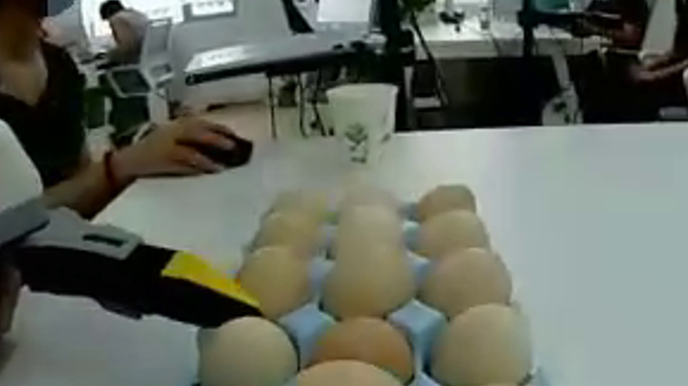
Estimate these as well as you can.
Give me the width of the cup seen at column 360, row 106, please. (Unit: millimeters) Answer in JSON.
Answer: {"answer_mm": 60}
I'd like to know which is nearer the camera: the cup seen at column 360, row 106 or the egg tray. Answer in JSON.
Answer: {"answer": "egg tray"}
